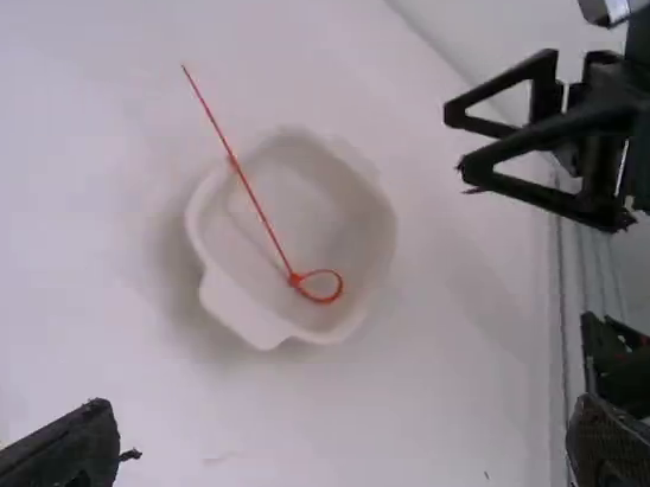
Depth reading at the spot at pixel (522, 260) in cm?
About 61.3 centimeters.
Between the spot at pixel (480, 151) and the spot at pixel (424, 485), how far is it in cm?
About 24.4 centimeters.
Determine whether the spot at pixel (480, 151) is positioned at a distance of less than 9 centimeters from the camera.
No.
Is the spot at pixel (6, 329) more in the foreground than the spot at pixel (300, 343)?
Yes.
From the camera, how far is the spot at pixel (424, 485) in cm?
About 32.9 centimeters.
